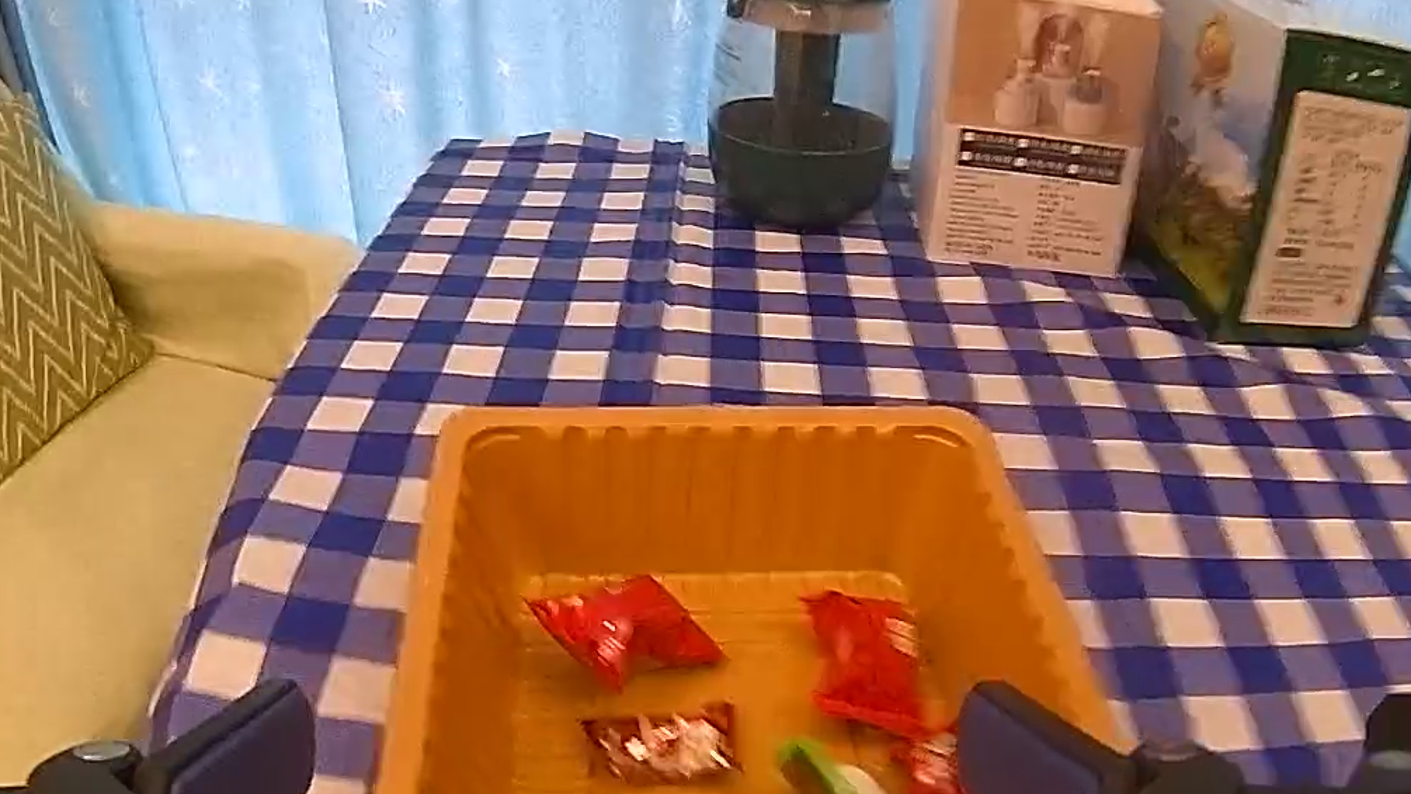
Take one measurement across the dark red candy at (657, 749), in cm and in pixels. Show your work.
Real size ≈ 4.8 cm
Edges: (592, 757), (733, 740)
Size in pixels = √((733 − 592)² + (757 − 740)²) = 142 px
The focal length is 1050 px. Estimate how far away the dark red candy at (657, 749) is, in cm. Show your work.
Distance = focal length × real size ÷ size in pixels = 1050 × 4.8 ÷ 142 = 35.5 cm
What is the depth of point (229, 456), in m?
1.04
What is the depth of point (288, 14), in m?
1.06
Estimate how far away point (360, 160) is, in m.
1.14
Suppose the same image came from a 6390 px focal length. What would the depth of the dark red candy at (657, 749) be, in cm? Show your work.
Distance = focal length × real size ÷ size in pixels = 6390 × 4.8 ÷ 142 = 216.0 cm
